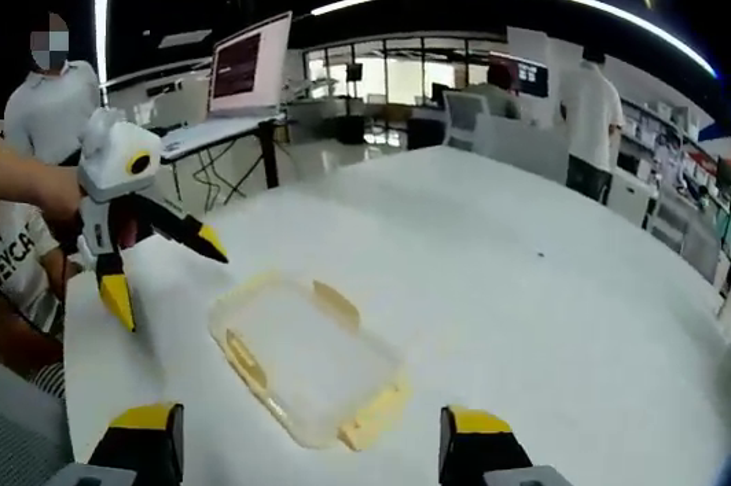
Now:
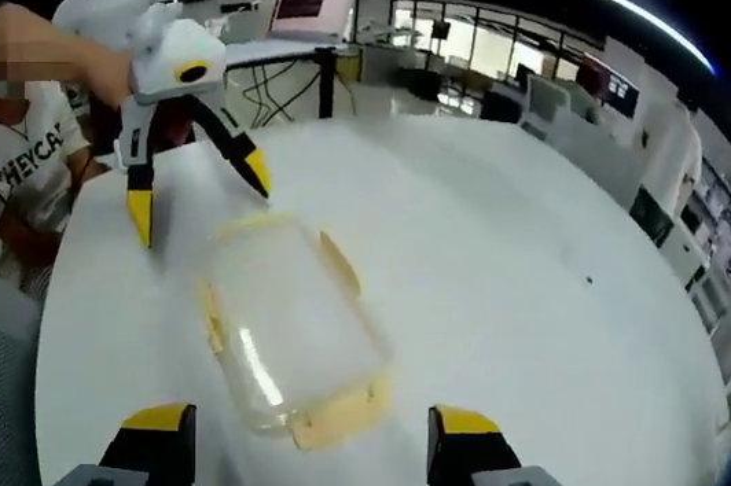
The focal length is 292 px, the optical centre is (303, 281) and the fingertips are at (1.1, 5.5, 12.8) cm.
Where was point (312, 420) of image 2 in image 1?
[358, 422]
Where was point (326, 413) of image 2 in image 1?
[368, 412]
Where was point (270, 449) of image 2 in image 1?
[331, 458]
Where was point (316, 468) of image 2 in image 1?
[375, 460]
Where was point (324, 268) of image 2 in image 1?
[322, 310]
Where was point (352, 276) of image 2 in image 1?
[351, 309]
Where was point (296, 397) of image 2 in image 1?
[337, 411]
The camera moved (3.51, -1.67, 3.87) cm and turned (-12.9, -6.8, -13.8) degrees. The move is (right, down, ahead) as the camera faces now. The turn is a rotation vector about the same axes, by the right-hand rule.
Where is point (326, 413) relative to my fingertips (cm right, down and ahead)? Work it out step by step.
Same point in image 1: (368, 412)
Lens distortion: too large to triangulate
Depth: about 15.6 cm
Right of the camera: about 1.3 cm
Down from the camera: about 7.6 cm
Offset = (right, down, depth) - fingertips = (1.3, 7.6, 15.6) - (1.1, 5.5, 12.8) = (0.2, 2.1, 2.8) cm
Between the fingers? no
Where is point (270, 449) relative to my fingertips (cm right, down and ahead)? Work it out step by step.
Same point in image 1: (331, 458)
Lens distortion: large, but it has little effect on this depth
Without the rotation = (331, 458) rotated by (12.9, 6.8, 13.8) degrees = (330, 385)
Shift in y = 385 - 449 = -64 px
Pixels from centre = 385 - 281 = 104 px
Depth = (focal length * move down - pixels from centre * move ahead) / shift = (292 * (-1.67) - 104 * 3.87) / (-64) = (-487.64 - 402.48) / (-64) = -890.12 / (-64) = 13.9 cm
Right of the camera: about -1.8 cm
Down from the camera: about 9.1 cm
Offset = (right, down, depth) - fingertips = (-1.8, 9.1, 13.9) - (1.1, 5.5, 12.8) = (-2.9, 3.6, 1.1) cm
Between the fingers? no
